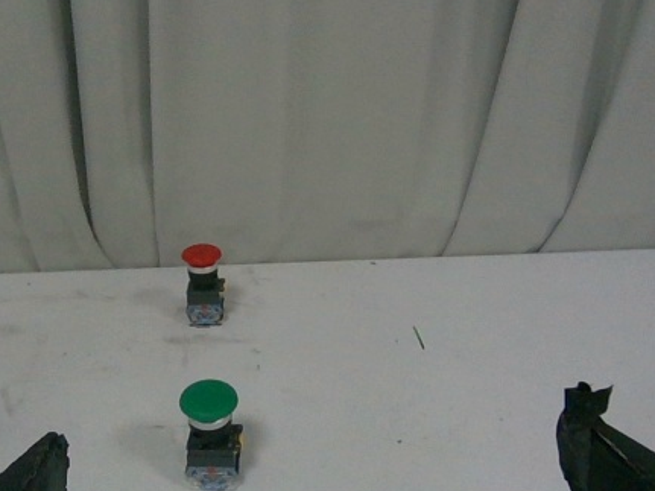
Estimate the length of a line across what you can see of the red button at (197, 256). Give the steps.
True size ≈ 3.6 cm
Opposite edges: (183, 256), (221, 256)
Size in pixels = 221 − 183 = 38 px
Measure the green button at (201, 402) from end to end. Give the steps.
True size ≈ 3.8 cm
Opposite edges: (180, 402), (237, 402)
Size in pixels = 237 − 180 = 57 px
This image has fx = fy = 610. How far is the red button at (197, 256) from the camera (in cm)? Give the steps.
Distance = focal length × true size / size in pixels = 610 × 3.6 / 38 = 57.8 cm
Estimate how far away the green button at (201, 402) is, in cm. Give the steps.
Distance = focal length × true size / size in pixels = 610 × 3.8 / 57 = 40.7 cm
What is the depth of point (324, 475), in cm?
43.8
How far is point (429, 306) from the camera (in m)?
0.63
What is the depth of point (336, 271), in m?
0.69
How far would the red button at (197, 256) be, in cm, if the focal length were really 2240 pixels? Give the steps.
Distance = focal length × true size / size in pixels = 2240 × 3.6 / 38 = 212.2 cm
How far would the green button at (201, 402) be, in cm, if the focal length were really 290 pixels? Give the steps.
Distance = focal length × true size / size in pixels = 290 × 3.8 / 57 = 19.3 cm
